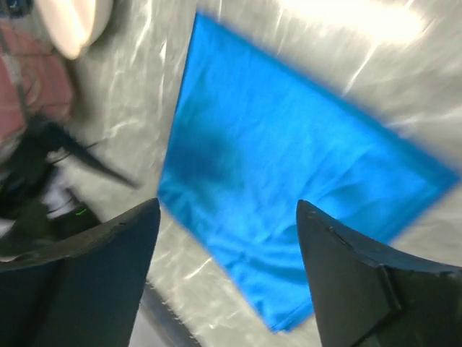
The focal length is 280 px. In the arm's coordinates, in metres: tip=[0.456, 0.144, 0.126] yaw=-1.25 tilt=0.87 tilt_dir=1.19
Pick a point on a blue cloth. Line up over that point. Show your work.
Blue cloth: pixel (262, 140)
Going straight down, the gripper lands at: (323, 159)
Error right in the picture ≈ -0.061 m
Error up in the picture ≈ 0.004 m
Picture right, in the arm's axes = (cos(yaw), sin(yaw)) = (cos(-1.25), sin(-1.25)) = (0.315, -0.949)
Picture up, in the arm's axes = (-sin(yaw), cos(yaw)) = (0.949, 0.315)
Move = error right × picture right + error up × picture up = -0.061 × (0.315, -0.949) + 0.004 × (0.949, 0.315) = (-0.015, 0.059) m
New position = tip + move = (0.456, 0.144) + (-0.015, 0.059) = (0.441, 0.203) m
Distance to move = √((-0.015)² + 0.059²) = 0.061 m
Lined up before moving (within 0.02 m)? 0.061 ≥ 0.02, so no
